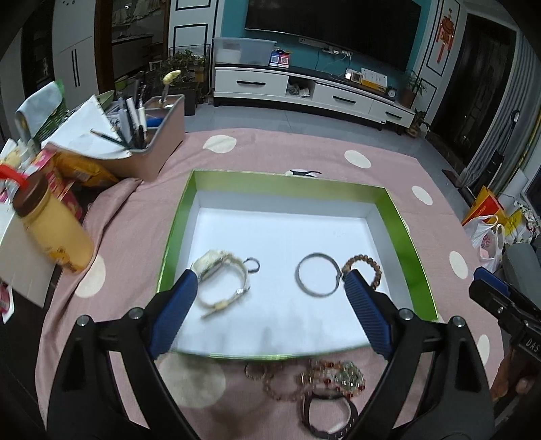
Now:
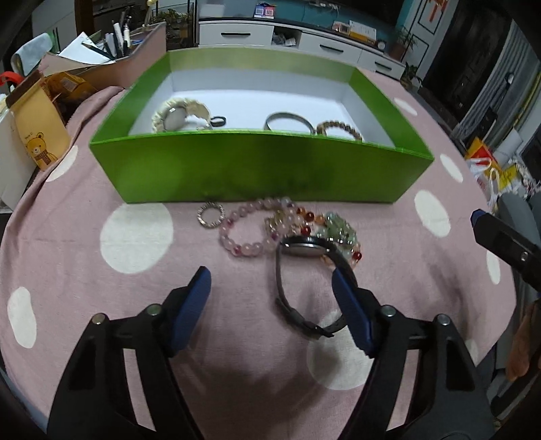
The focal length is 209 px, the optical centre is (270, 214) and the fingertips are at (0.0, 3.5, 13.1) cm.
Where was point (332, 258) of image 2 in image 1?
[345, 397]
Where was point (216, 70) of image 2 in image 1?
[246, 195]
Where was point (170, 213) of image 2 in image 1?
[222, 367]
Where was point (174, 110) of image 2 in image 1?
[213, 267]
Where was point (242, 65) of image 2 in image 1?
[271, 189]
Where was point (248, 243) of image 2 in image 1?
[284, 392]
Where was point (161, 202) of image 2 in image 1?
[212, 357]
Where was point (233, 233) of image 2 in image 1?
[273, 383]
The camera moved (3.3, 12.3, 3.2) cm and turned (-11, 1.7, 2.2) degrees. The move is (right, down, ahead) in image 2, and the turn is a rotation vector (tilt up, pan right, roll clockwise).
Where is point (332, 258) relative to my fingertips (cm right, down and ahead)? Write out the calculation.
Match in image 1: (345, 397)
Lens distortion: too large to triangulate
Depth: about 14.2 cm
Right of the camera: about 4.5 cm
Down from the camera: about 3.2 cm
Offset = (right, down, depth) - fingertips = (4.5, 3.2, 14.2) - (0.0, 3.5, 13.1) = (4.5, -0.3, 1.1) cm
Between the fingers? maybe
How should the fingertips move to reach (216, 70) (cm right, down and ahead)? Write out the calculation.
Match in image 1: (246, 195)
Lens distortion: too large to triangulate
Depth: about 23.3 cm
Right of the camera: about -7.6 cm
Down from the camera: about -20.1 cm
Offset = (right, down, depth) - fingertips = (-7.6, -20.1, 23.3) - (0.0, 3.5, 13.1) = (-7.6, -23.6, 10.2) cm
Between the fingers? no
